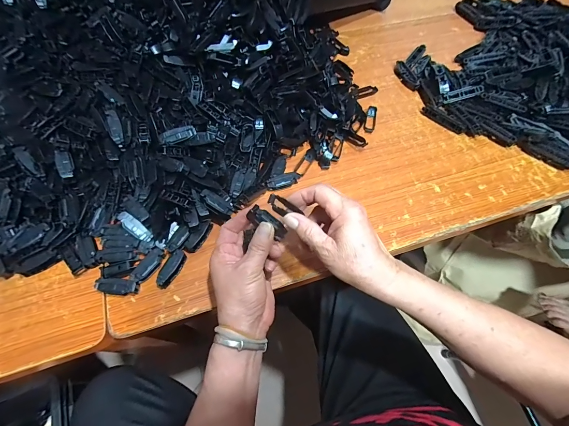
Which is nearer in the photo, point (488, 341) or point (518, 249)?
point (488, 341)

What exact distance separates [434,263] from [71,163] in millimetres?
800

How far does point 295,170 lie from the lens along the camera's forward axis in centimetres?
45.9

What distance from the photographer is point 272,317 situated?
1.059ft

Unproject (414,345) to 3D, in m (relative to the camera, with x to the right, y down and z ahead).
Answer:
(0.202, 0.205, 0.448)

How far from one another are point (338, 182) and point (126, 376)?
0.46 metres

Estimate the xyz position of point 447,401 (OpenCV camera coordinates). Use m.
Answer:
(0.231, 0.267, 0.410)

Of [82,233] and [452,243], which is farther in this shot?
[452,243]

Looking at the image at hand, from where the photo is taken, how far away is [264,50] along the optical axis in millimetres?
474

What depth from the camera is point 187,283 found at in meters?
0.37

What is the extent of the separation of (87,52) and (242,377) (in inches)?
20.33

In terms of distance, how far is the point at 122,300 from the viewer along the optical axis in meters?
0.36

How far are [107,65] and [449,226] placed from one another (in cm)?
56.7

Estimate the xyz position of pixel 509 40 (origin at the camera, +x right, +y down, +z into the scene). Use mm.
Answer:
(475, -365, 612)

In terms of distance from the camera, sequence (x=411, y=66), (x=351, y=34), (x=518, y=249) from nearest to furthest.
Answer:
1. (x=518, y=249)
2. (x=411, y=66)
3. (x=351, y=34)

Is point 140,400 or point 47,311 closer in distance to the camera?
point 47,311

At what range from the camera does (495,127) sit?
49.2cm

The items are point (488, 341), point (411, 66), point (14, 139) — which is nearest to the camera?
point (488, 341)

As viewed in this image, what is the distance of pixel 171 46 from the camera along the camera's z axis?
1.514 ft

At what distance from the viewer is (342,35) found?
0.63 metres

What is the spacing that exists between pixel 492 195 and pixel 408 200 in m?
0.14

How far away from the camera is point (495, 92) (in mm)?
517

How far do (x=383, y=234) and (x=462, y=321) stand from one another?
16.1 cm
